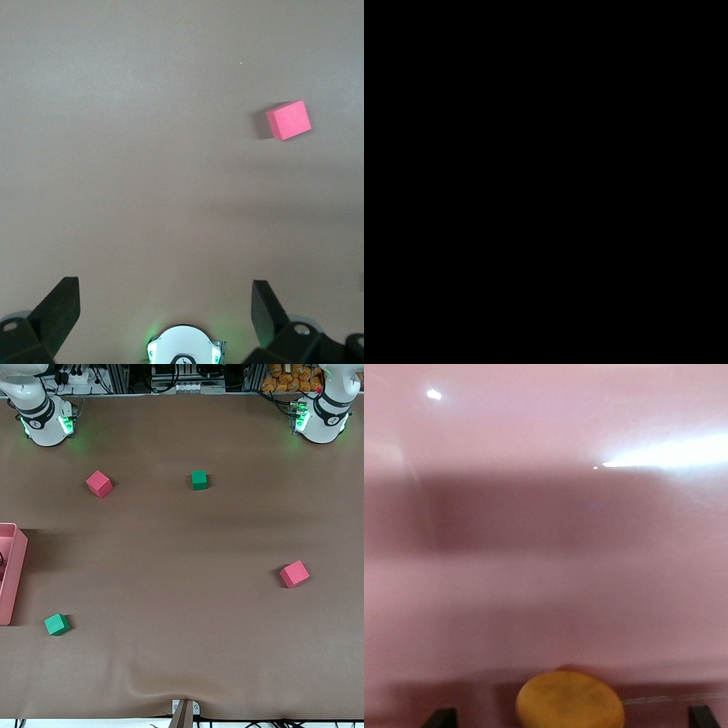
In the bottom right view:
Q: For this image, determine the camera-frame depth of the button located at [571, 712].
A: 5.8 inches
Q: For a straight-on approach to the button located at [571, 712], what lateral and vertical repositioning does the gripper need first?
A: left: 0.0 inches; up: 0.5 inches
